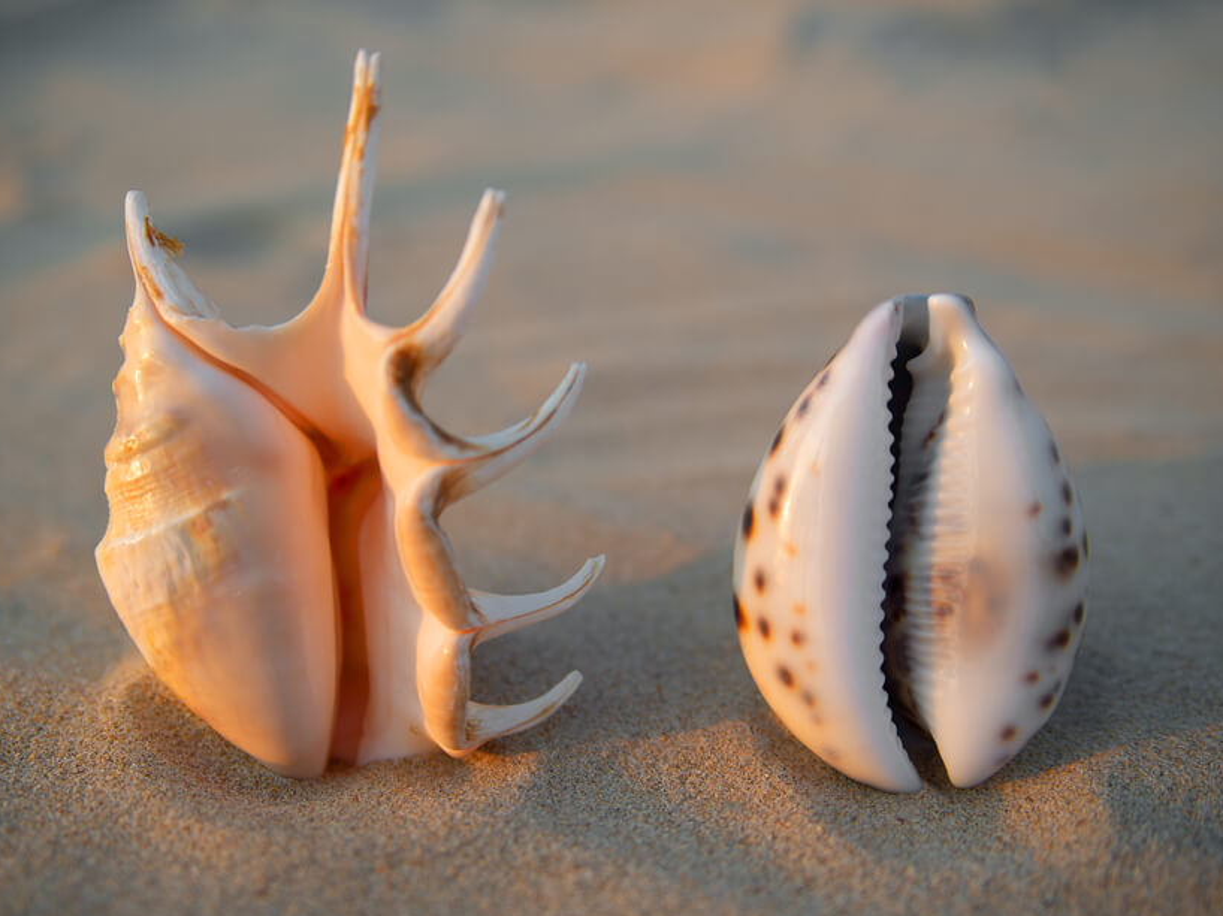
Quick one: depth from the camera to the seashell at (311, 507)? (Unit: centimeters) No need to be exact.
22 cm
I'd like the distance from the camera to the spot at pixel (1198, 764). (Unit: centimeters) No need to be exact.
23 cm
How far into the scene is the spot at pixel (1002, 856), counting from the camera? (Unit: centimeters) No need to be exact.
21 cm
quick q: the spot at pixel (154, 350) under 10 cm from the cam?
no
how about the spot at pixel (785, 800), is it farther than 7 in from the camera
yes
